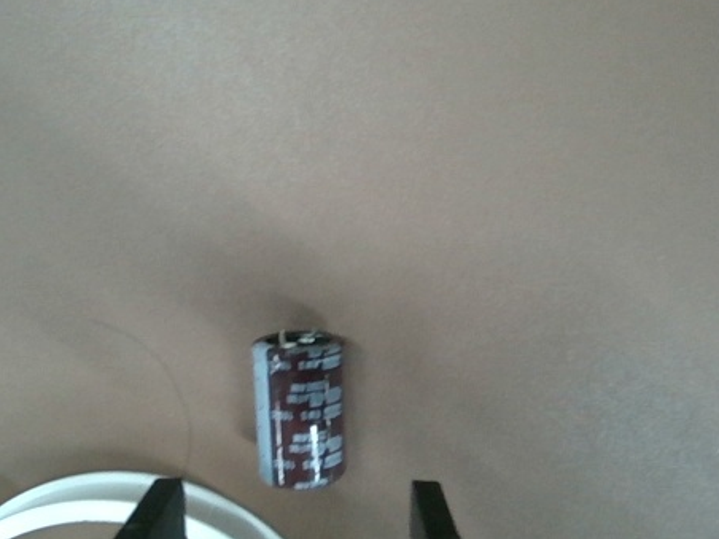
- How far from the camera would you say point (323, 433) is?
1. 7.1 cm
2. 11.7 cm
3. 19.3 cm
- 3
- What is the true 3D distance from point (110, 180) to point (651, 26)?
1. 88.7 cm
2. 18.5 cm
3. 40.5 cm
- 2
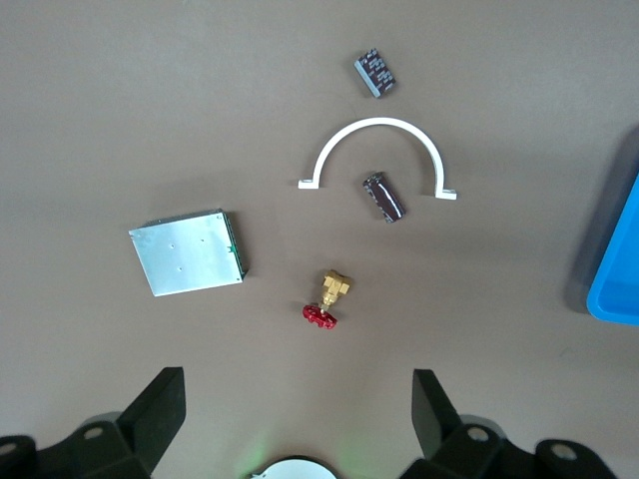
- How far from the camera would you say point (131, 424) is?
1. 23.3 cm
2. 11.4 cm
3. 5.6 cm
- 2
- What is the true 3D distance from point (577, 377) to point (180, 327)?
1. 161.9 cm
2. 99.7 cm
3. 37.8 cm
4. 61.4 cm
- 4
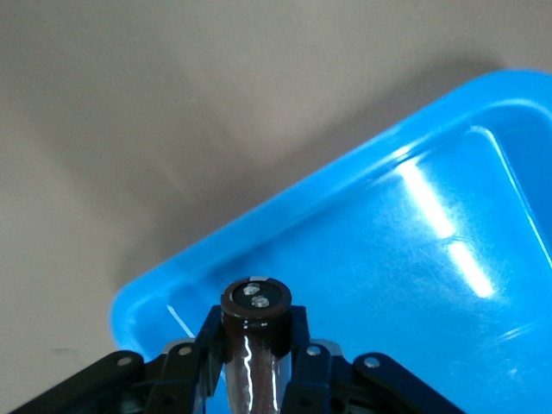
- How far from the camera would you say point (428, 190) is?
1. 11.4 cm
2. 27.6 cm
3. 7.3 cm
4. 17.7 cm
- 4
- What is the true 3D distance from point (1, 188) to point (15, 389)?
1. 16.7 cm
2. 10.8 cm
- 1
